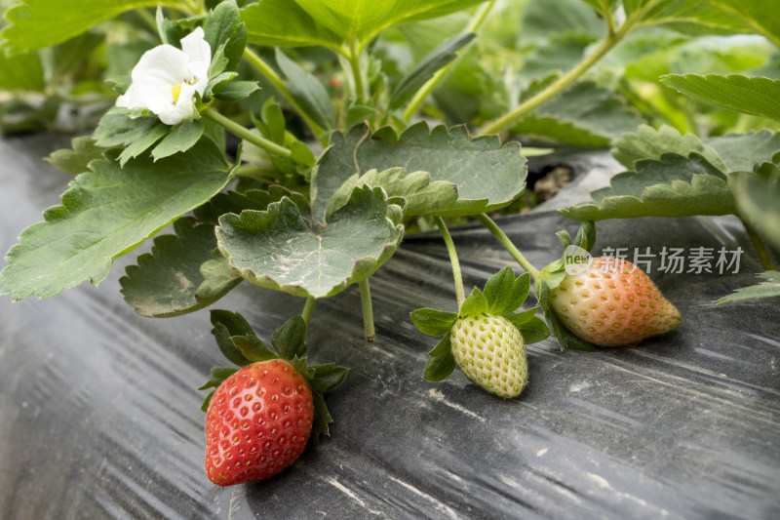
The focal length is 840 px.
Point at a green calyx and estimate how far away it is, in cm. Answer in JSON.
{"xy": [280, 348], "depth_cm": 23.4}
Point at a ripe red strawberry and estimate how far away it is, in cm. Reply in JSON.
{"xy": [263, 400], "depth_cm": 22.1}
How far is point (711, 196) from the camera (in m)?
0.234
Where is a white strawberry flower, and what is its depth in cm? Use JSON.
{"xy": [170, 79], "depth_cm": 24.0}
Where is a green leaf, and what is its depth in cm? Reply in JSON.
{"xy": [429, 154], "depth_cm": 25.3}
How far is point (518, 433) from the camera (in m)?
0.212
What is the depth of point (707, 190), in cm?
23.2
